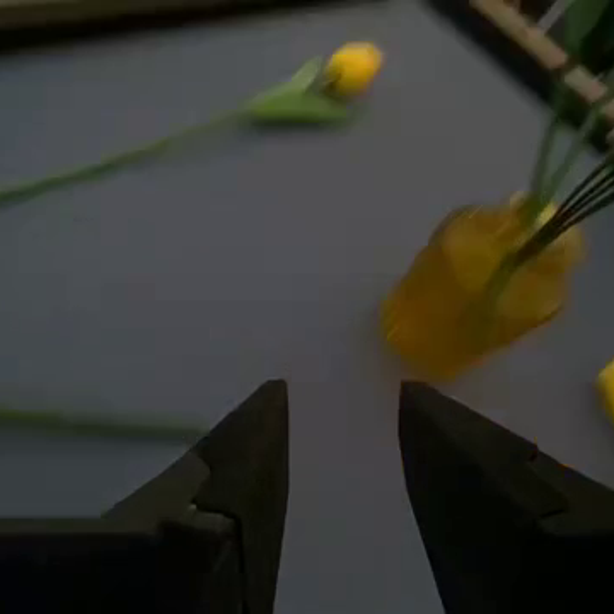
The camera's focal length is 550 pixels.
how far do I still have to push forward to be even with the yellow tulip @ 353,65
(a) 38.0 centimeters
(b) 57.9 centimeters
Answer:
a
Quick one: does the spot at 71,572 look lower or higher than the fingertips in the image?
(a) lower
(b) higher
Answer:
a
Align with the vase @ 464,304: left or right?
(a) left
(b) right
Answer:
b
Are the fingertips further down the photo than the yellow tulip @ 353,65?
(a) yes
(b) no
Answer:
a
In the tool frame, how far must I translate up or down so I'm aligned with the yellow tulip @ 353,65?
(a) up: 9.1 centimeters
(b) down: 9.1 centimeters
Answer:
a
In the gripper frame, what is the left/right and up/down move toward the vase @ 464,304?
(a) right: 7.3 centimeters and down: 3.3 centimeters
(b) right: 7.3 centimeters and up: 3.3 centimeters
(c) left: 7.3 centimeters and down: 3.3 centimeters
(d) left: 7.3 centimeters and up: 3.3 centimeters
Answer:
a
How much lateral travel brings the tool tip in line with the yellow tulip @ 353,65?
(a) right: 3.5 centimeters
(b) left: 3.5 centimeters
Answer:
a
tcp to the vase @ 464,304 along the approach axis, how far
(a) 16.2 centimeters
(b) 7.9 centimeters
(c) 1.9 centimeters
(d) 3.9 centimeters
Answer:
a
